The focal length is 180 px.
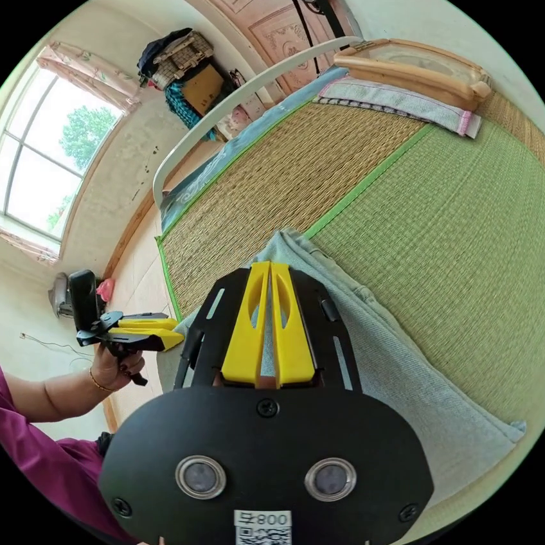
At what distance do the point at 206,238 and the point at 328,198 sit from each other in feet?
0.82

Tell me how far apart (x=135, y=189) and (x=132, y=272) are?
1.20 m

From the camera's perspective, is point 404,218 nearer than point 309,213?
Yes

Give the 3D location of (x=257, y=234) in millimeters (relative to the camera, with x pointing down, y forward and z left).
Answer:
(-64, 297, 25)

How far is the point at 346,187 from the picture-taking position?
24.5cm

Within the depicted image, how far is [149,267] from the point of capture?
1.77m

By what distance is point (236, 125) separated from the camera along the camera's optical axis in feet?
4.40

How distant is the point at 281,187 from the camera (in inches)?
11.95

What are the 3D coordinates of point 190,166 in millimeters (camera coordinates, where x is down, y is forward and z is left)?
(-1295, 1853, 1003)

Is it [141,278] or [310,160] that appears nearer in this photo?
[310,160]

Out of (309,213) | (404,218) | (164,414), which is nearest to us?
(164,414)

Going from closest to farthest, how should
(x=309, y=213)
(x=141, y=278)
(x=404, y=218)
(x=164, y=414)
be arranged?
(x=164, y=414) < (x=404, y=218) < (x=309, y=213) < (x=141, y=278)

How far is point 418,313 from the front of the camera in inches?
6.42

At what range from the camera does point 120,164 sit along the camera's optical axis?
5.358 ft

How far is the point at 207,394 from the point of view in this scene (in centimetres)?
4.7

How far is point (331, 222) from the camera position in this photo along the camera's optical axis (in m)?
0.24

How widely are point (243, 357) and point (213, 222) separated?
1.148 ft

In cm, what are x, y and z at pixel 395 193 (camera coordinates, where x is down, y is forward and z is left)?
(-11.1, 20.6, -17.5)

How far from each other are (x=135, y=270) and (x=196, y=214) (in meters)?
2.27

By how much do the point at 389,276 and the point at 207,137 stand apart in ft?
7.50

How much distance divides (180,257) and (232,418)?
0.40m

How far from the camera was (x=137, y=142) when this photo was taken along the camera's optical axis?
156.7cm

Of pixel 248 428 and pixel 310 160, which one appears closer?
pixel 248 428
